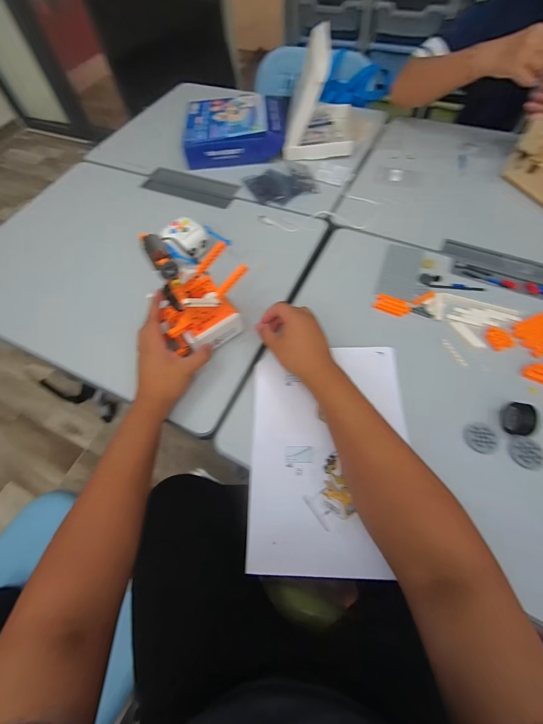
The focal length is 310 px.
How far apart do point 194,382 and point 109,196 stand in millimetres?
580

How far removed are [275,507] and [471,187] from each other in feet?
2.433

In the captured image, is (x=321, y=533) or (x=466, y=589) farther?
(x=321, y=533)

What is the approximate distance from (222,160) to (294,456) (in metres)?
0.703

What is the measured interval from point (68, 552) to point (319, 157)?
33.95 inches

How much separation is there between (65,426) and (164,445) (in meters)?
0.417

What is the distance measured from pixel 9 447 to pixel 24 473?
0.136 metres

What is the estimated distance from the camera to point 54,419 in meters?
1.159

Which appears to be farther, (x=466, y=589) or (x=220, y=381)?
(x=220, y=381)

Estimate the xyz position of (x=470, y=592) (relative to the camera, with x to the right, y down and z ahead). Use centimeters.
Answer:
(16.7, 19.4, 25.6)

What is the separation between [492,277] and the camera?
1.783 ft

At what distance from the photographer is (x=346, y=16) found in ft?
4.482

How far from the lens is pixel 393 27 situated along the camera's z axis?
1.319m

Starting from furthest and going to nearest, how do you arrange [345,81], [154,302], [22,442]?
[22,442] > [345,81] > [154,302]

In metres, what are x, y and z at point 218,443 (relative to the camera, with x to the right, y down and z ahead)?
(-0.075, 0.116, 0.433)

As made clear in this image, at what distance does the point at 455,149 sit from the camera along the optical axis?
745 millimetres

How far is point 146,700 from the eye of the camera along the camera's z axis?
42.6 centimetres

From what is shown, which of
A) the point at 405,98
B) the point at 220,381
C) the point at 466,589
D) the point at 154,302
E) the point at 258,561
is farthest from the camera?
the point at 405,98

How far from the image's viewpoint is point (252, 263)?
612 mm

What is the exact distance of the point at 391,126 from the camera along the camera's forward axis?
797 mm

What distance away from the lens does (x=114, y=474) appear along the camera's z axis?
1.153 ft

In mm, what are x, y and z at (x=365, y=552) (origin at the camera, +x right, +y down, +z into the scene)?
(109, 223, 356)

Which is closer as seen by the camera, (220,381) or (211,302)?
(211,302)
